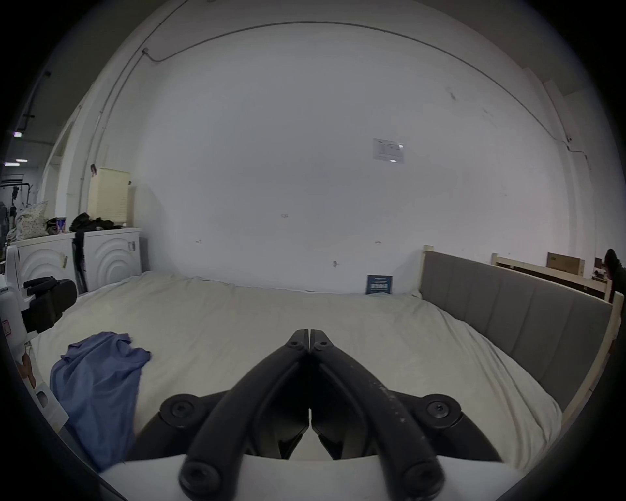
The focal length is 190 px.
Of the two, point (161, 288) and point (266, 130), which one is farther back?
point (266, 130)
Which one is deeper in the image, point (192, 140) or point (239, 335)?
point (192, 140)
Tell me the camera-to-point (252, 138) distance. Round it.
110cm
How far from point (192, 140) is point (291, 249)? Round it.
120cm
